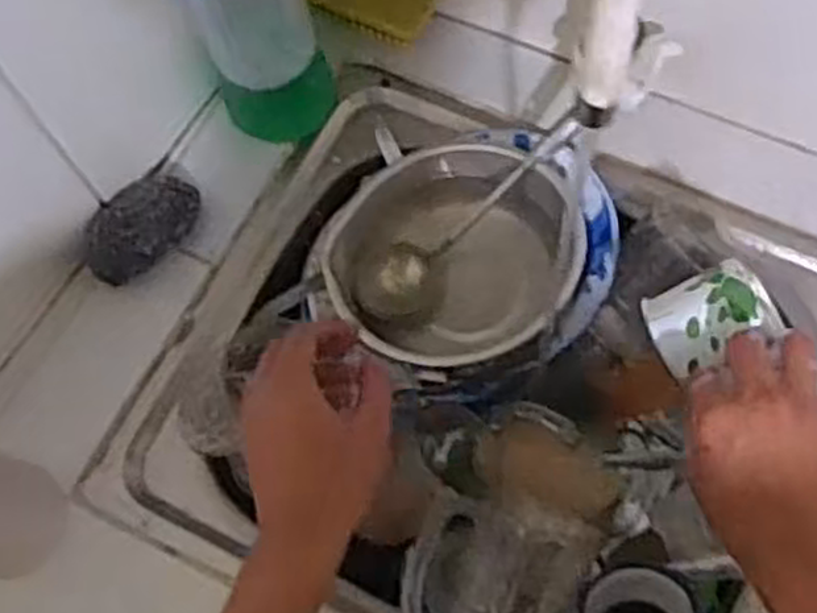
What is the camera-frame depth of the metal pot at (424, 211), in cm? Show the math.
Opposite edges: (316, 258), (583, 258)
Physical size parallel to the image plane: about 20.7 cm
Size in the image = 583 - 316 = 267 px
Focal length: about 990 px
Depth = focal length * physical size / size in the image = 990 * 20.7 / 267 = 76.8 cm
